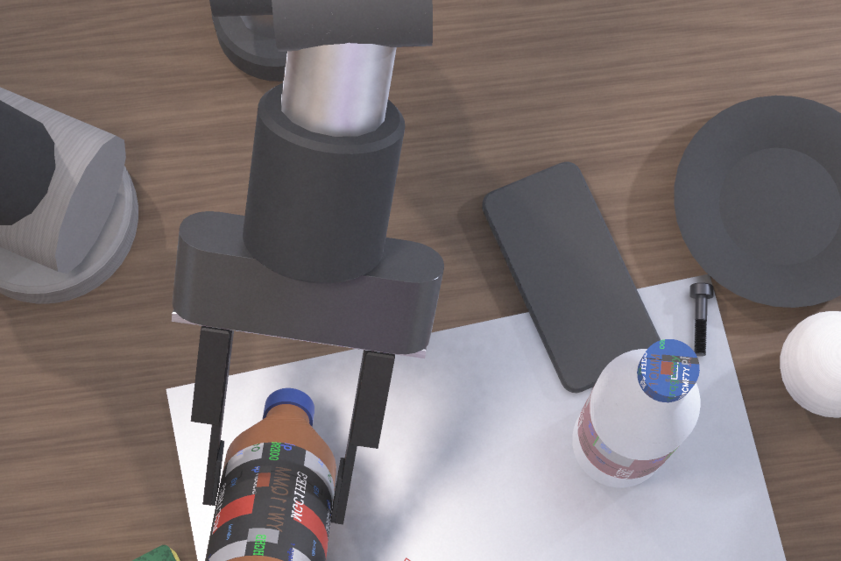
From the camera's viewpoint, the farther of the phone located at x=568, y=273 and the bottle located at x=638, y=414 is the phone.
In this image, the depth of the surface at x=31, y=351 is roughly 114 centimetres.
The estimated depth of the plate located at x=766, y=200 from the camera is 117 centimetres.
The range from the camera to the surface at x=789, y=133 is 117 centimetres.
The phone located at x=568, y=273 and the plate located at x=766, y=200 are 14 centimetres apart.
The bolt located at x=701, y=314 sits 114 centimetres from the camera.
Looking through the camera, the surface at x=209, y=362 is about 92 centimetres away.
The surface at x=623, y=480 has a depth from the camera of 109 centimetres.
